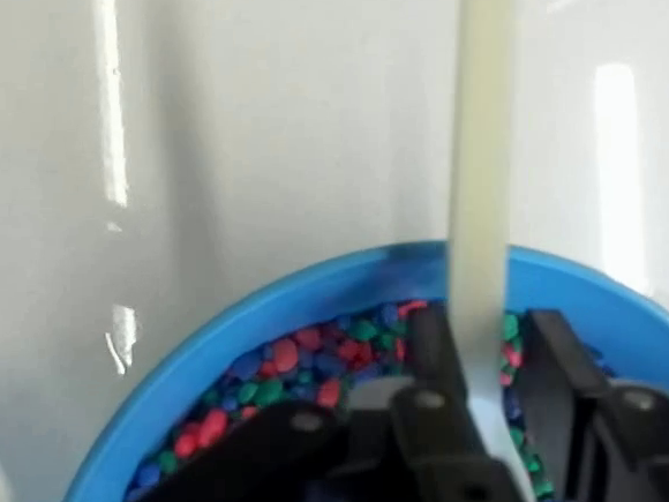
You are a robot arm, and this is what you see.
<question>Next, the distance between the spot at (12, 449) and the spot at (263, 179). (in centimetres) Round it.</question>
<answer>They're about 10 cm apart.</answer>
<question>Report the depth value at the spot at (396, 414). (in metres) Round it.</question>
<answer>Depth: 0.12 m.</answer>
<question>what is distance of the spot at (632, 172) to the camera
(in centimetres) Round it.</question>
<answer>Maybe 26 cm.</answer>
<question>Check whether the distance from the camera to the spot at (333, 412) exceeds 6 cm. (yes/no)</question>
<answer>Yes</answer>
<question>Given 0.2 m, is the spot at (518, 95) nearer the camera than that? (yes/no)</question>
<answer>No</answer>
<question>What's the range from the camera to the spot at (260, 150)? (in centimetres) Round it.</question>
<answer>24 cm from the camera.</answer>
